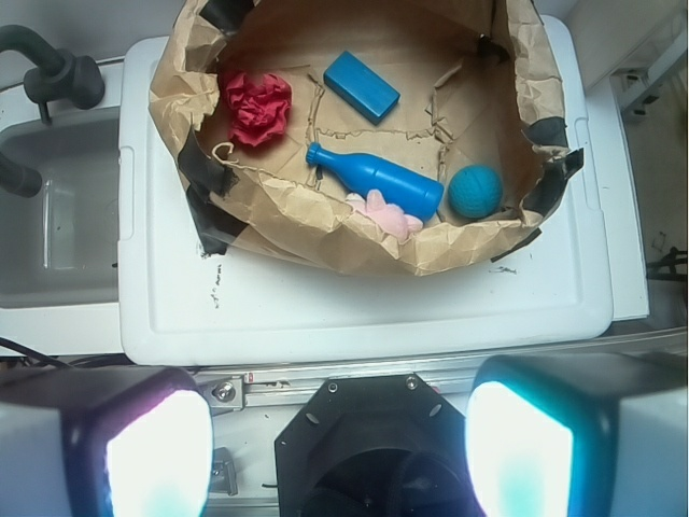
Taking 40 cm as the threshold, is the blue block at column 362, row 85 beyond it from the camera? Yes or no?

No.

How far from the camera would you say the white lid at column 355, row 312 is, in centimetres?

Its depth is about 29.4 cm.

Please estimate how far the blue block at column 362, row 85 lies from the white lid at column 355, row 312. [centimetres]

Best guess: 19.5 cm.

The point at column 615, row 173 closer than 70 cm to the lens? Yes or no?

Yes.

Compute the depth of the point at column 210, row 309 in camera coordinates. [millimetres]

296 mm, roughly.

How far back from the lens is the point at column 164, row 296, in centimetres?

Estimated at 29.7 cm.

